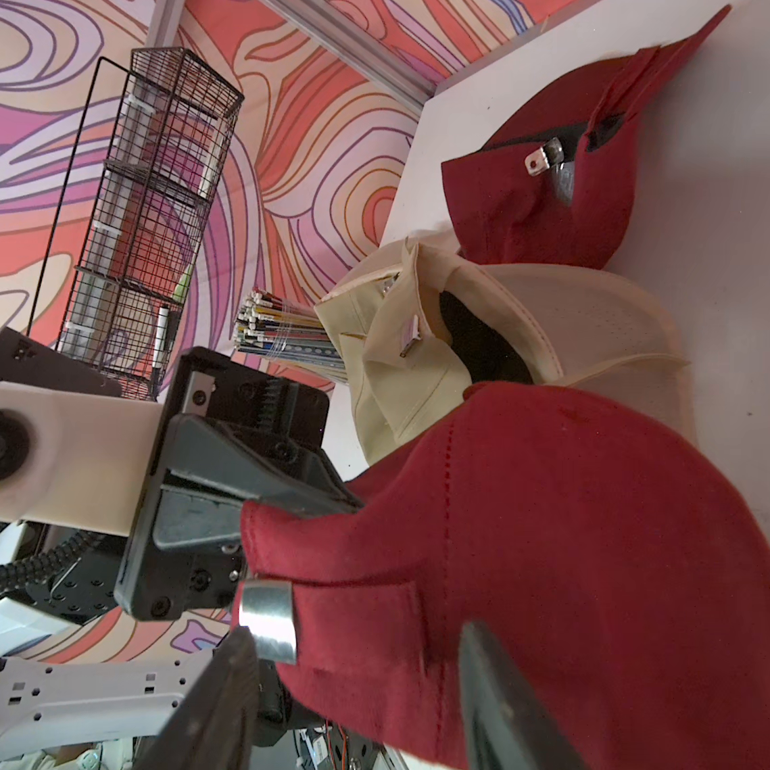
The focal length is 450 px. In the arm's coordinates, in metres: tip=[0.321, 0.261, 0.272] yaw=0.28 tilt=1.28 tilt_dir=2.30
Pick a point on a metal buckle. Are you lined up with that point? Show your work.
Metal buckle: at (269, 616)
Spot straight below the gripper: (408, 651)
Gap right in the image ≈ -0.028 m
Gap up in the image ≈ 0.008 m
Image right, in the arm's axes = (cos(yaw), sin(yaw)) = (cos(0.28), sin(0.28)) = (0.961, 0.276)
Image up, in the arm's axes = (-sin(yaw), cos(yaw)) = (-0.276, 0.961)
Move = gap right × image right + gap up × image up = -0.028 × (0.961, 0.276) + 0.008 × (-0.276, 0.961) = (-0.029, 0.000) m
New position = tip + move = (0.321, 0.261) + (-0.029, 0.000) = (0.292, 0.261) m
Distance to move = √((-0.029)² + 0.000²) = 0.029 m
Lined up (within 0.02 m)? 0.029 ≥ 0.02, so no
